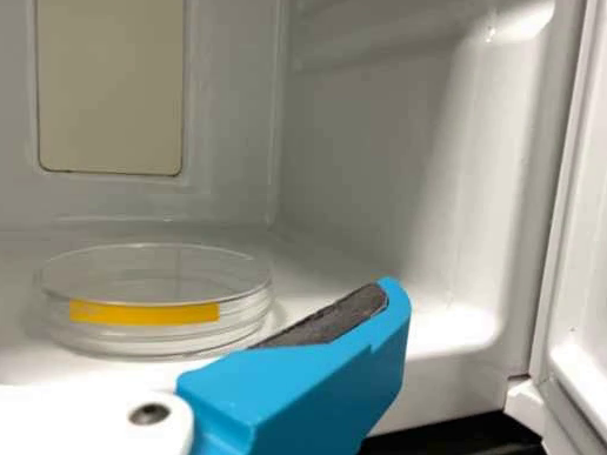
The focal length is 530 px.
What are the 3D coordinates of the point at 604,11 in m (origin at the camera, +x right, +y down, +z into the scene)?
(0.095, -0.069, 0.168)

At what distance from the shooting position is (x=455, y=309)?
0.690 feet

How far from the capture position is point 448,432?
19.2 centimetres

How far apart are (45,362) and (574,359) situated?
17.1 cm

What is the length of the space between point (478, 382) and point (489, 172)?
0.257ft

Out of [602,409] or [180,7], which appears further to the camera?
[180,7]

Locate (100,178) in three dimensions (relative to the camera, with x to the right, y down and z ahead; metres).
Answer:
(-0.144, -0.035, 0.382)

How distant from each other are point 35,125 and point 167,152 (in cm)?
8.6

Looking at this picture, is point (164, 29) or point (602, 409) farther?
point (164, 29)

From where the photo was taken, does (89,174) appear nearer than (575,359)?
No

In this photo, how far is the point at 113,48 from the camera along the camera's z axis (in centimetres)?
36.7

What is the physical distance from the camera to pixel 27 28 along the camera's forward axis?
0.346 metres

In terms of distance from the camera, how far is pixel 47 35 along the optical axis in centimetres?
35.1

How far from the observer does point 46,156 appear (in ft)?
1.202

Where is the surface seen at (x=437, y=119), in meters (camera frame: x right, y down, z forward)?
(0.059, -0.048, 0.234)

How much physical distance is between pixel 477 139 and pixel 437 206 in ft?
0.121

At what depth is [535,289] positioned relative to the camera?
0.637ft

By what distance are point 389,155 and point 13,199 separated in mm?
258

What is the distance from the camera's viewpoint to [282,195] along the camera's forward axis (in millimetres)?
426

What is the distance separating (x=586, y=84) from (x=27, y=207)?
343mm

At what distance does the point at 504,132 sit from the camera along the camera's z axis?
0.640 ft
